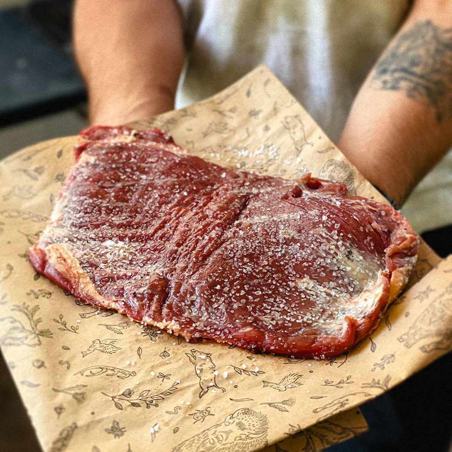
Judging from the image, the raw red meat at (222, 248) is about 27 centimetres long.
